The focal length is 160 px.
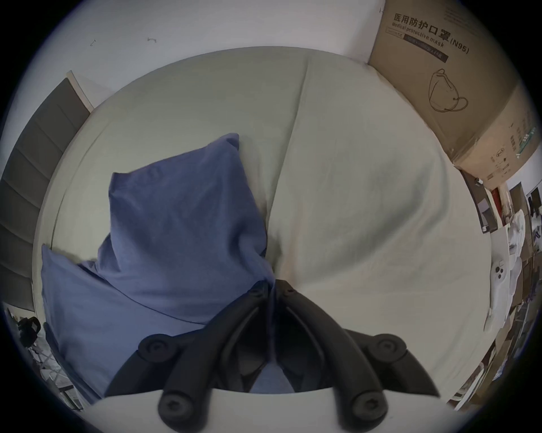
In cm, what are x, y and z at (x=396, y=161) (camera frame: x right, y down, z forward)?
(16.7, -7.3, 16.3)

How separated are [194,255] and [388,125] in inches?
12.91

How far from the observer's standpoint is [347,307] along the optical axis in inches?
4.21

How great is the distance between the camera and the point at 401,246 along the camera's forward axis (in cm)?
12.4

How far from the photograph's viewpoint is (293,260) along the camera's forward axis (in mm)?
121

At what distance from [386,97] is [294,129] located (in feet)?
1.018

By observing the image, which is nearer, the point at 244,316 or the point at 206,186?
the point at 244,316

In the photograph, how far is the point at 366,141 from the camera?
0.565 feet

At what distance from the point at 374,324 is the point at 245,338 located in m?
0.117

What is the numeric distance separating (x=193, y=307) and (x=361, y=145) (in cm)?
24.7

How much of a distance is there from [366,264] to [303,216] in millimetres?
71

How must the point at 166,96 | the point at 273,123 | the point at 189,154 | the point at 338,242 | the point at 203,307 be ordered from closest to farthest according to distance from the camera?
1. the point at 203,307
2. the point at 338,242
3. the point at 189,154
4. the point at 273,123
5. the point at 166,96

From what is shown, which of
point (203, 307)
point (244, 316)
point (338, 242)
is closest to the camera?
point (244, 316)

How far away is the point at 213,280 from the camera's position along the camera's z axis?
11.2 centimetres

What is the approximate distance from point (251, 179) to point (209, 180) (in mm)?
39

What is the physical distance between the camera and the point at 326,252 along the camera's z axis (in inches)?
4.85

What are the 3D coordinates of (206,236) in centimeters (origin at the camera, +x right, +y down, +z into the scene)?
(-5.2, 1.6, 12.2)

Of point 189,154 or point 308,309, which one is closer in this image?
point 308,309

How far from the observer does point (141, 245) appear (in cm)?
11.3

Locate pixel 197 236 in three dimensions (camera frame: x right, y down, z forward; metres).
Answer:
(-0.060, 0.016, 0.122)

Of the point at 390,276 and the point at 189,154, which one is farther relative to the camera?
the point at 189,154

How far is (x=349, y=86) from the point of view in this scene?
0.237 meters

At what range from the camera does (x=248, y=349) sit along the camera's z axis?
0.061 m
